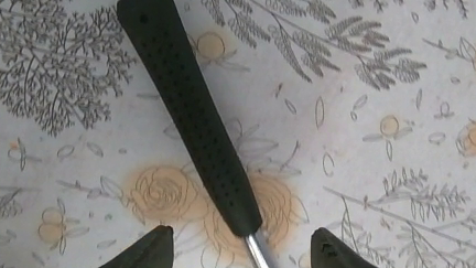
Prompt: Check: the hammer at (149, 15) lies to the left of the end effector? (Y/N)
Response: Y.

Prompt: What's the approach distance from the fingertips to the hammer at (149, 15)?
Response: About 66 millimeters.

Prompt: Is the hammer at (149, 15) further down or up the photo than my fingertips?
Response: Up.

